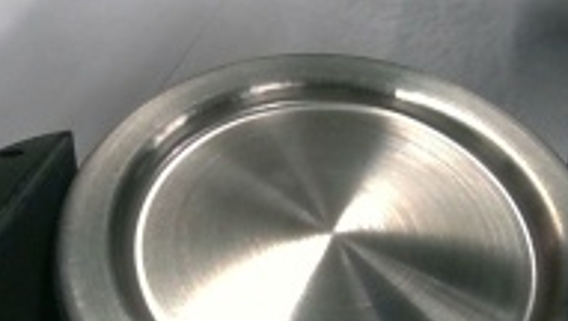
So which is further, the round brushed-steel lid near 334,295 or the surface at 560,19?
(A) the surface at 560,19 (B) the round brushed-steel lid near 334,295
A
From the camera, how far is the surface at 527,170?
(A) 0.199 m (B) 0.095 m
B
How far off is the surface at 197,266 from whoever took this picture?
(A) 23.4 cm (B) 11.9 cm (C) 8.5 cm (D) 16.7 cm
C
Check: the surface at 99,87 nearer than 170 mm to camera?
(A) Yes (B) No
B
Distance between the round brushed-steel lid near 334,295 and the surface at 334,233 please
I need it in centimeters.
1.0 cm.
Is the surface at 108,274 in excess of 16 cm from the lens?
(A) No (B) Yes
A
